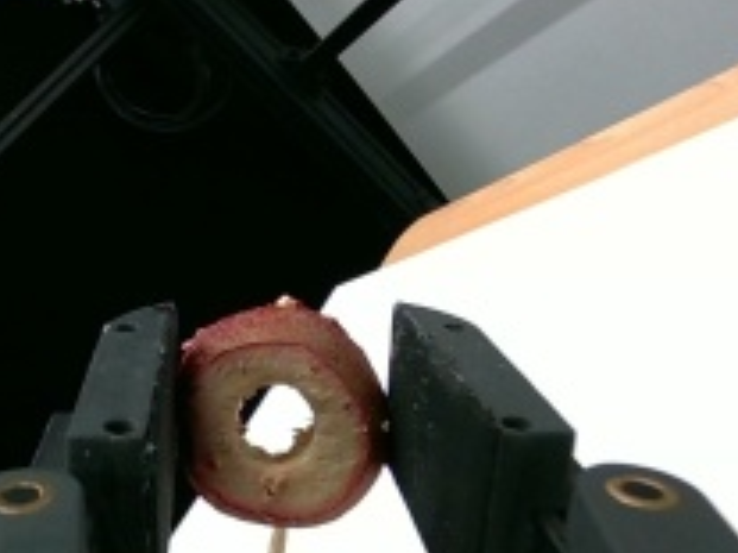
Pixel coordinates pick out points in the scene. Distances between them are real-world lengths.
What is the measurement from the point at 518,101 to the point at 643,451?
4.839 ft

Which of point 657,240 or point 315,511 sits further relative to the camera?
point 657,240

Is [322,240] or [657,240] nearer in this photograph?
[657,240]

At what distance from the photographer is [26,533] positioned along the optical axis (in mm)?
60

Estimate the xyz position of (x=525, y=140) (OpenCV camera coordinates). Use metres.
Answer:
(0.313, -0.279, 1.721)

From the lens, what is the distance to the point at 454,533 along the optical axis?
0.085m

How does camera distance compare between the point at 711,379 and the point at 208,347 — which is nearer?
the point at 208,347

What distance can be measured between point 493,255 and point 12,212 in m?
1.023

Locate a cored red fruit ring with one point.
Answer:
[287, 419]

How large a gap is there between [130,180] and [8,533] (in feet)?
4.570

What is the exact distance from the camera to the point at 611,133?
50.6 centimetres

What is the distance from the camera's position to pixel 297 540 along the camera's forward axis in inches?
15.54

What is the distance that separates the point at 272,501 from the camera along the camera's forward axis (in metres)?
0.099

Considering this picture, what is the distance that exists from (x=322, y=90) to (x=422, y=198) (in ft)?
0.982

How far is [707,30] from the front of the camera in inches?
57.23

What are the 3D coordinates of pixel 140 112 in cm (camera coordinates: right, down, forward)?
(-42.1, -30.4, 139.5)

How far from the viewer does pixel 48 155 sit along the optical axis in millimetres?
1289

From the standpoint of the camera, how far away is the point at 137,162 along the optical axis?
1390 millimetres
